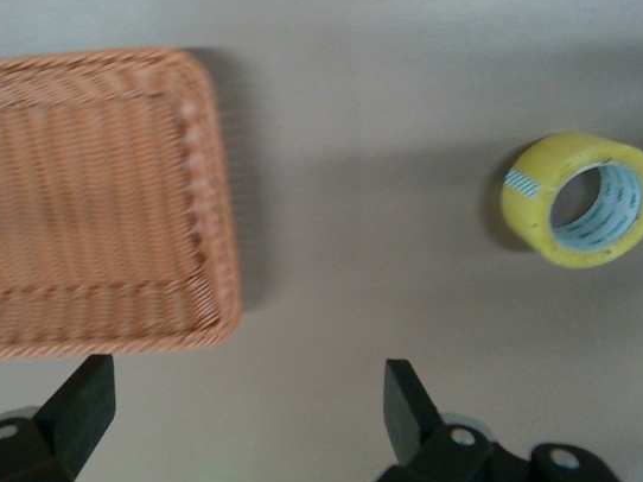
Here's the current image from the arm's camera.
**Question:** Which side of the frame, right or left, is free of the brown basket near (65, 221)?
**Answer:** right

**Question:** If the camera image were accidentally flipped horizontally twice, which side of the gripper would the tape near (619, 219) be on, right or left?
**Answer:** right

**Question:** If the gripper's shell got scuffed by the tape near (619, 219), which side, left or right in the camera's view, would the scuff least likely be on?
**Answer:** left

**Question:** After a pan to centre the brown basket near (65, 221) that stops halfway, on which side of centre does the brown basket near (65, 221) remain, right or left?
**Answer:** left

